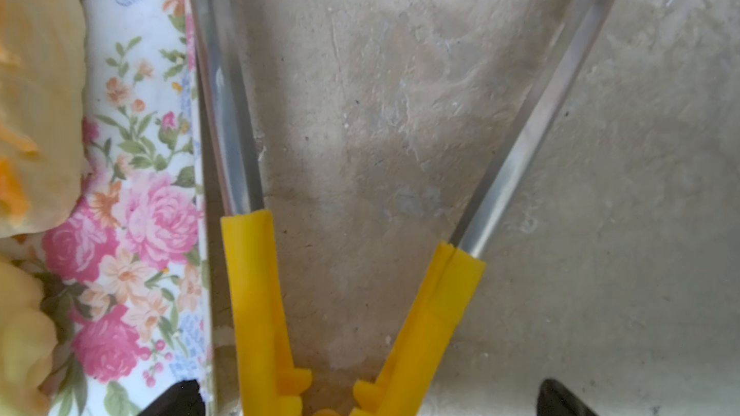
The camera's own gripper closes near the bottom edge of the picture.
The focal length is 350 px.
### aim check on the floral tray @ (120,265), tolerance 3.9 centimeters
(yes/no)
No

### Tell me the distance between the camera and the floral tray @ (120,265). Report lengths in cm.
13.3 centimeters

